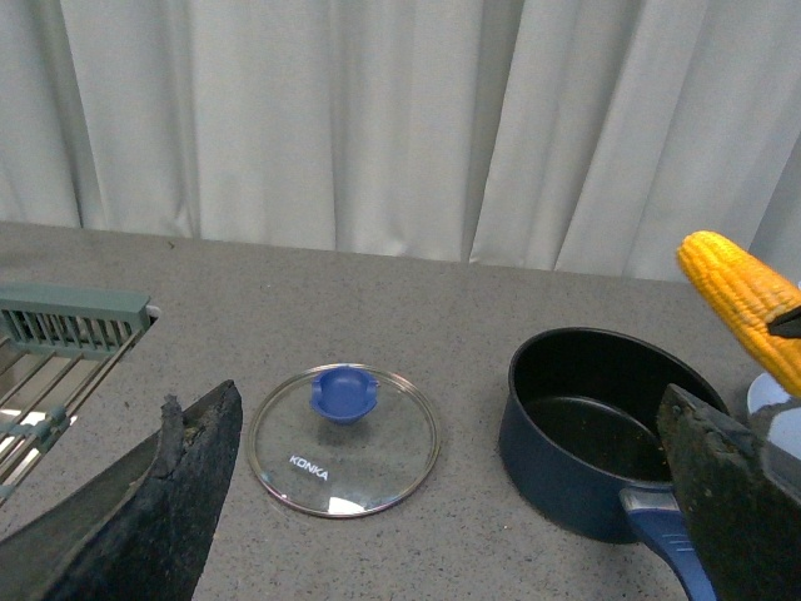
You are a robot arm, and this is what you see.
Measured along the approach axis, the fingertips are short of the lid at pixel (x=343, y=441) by 24.7 centimetres.
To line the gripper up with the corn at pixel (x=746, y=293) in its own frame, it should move 19.0 centimetres to the right and 6.9 centimetres down.
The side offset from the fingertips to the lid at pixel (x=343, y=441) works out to 6.0 centimetres to the left.
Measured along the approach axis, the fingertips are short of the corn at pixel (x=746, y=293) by 17.3 centimetres.
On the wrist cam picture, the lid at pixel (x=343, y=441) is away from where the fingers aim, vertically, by 25.7 centimetres down.
